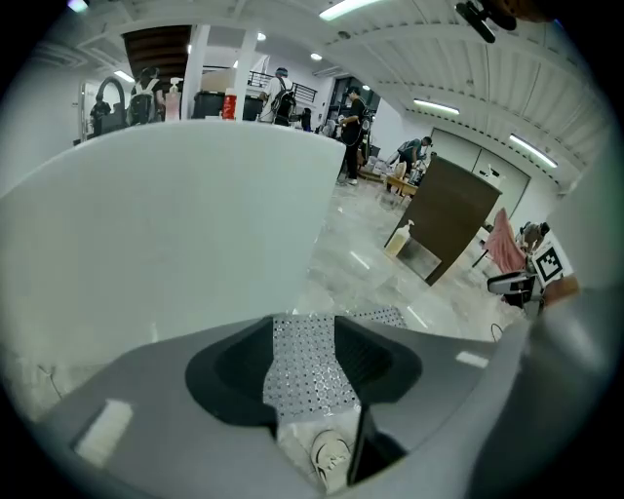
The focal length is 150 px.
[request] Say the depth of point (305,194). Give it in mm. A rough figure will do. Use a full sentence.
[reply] Point (305,194) lies at roughly 241 mm from the camera.
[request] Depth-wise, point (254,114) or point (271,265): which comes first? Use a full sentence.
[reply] Between point (271,265) and point (254,114), the nearer to the camera turns out to be point (271,265).
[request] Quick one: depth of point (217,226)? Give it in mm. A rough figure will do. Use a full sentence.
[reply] Judging by eye, point (217,226) is 186 mm from the camera.
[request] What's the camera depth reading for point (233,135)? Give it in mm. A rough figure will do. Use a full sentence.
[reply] The camera sees point (233,135) at a depth of 131 mm.
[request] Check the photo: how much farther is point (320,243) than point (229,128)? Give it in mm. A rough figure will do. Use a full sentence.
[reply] Behind point (229,128), at a greater camera distance, sits point (320,243), by 838 mm.
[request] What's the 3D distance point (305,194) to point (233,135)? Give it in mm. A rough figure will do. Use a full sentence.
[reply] The distance of point (305,194) from point (233,135) is about 140 mm.
